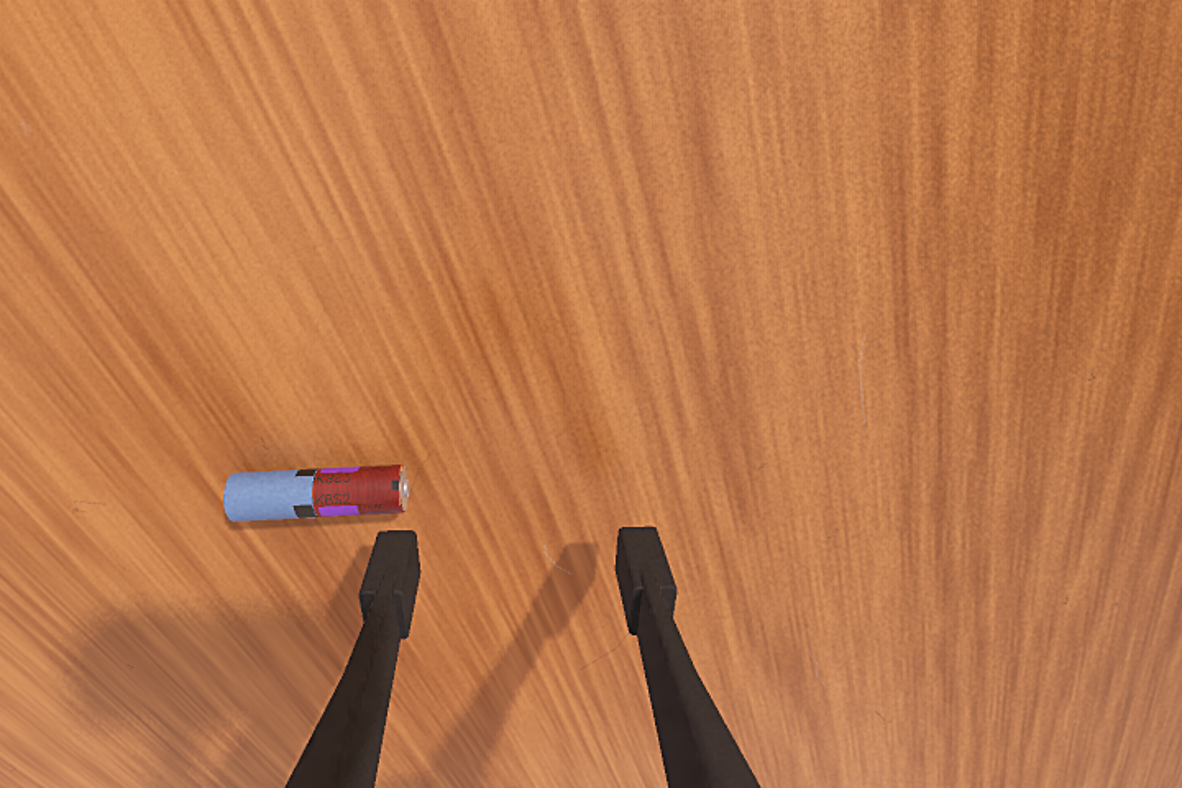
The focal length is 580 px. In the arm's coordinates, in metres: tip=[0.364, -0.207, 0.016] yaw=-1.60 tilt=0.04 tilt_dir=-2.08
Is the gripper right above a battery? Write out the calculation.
Battery: pixel (316, 493)
Where the gripper would land: (514, 500)
Gap right in the image ≈ -0.056 m
Gap up in the image ≈ 0.015 m
Image right, in the arm's axes = (cos(yaw), sin(yaw)) = (cos(-1.60), sin(-1.60)) = (-0.029, -1.000)
Image up, in the arm's axes = (-sin(yaw), cos(yaw)) = (1.000, -0.029)
Move = gap right × image right + gap up × image up = -0.056 × (-0.029, -1.000) + 0.015 × (1.000, -0.029) = (0.017, 0.056) m
Goal = tip + move = (0.364, -0.207) + (0.017, 0.056) = (0.381, -0.151) m
Distance to move = √(0.017² + 0.056²) = 0.059 m
Lined up (within 0.02 m)? 0.059 ≥ 0.02, so no
